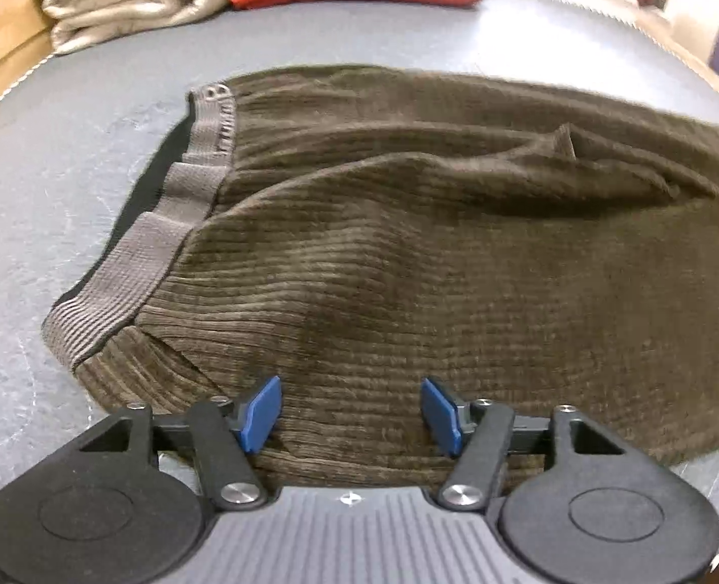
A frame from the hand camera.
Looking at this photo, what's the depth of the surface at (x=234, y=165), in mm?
234 millimetres, roughly.
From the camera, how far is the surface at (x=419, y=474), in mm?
The depth is 144 millimetres.
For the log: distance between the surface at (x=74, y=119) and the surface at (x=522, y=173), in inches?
It's about 21.4 inches.
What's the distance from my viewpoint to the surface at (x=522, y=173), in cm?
21.0 centimetres or so.
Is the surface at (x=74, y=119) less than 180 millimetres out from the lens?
No.
